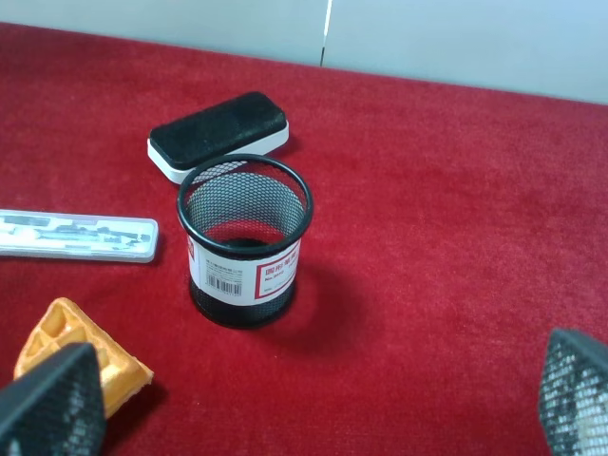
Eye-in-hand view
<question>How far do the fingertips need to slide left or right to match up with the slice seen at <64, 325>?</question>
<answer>Left 6 in.</answer>
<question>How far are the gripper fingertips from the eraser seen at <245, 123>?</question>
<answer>17 in.</answer>
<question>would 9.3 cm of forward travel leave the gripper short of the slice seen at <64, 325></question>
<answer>Yes.</answer>
